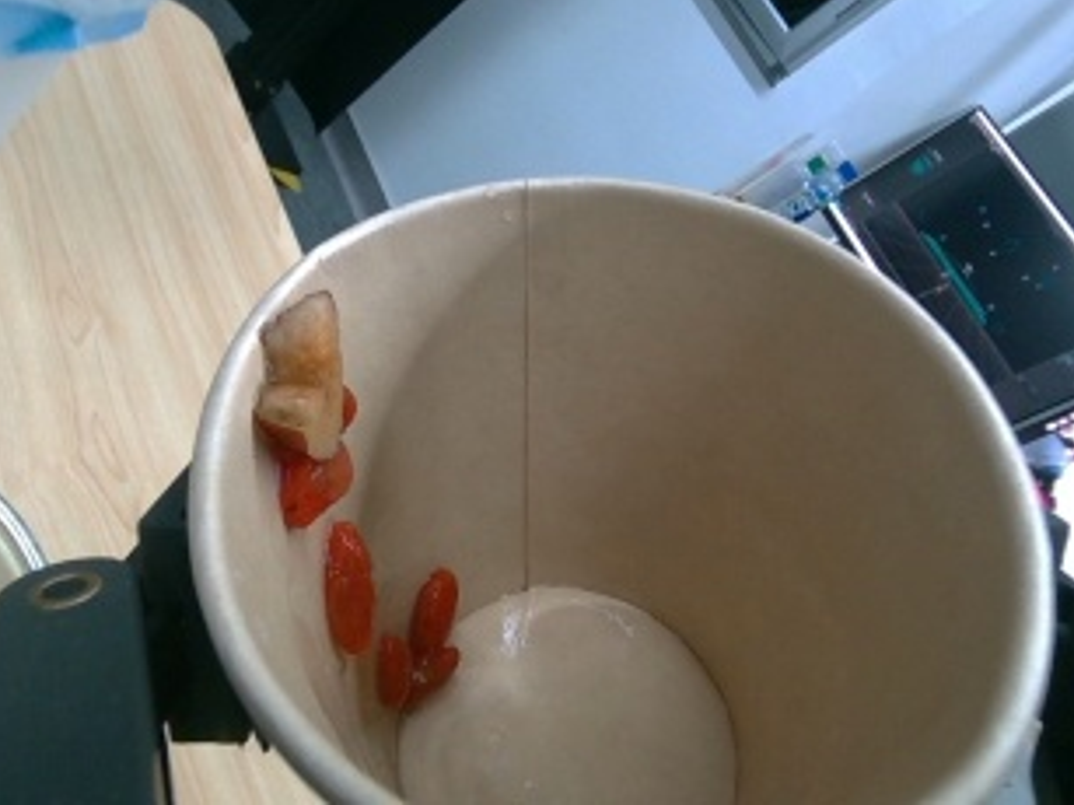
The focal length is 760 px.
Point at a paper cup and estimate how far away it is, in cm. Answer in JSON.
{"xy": [680, 428], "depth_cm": 12.5}
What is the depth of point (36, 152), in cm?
40.6
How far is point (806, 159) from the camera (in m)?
1.39
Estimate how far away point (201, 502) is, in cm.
6.9
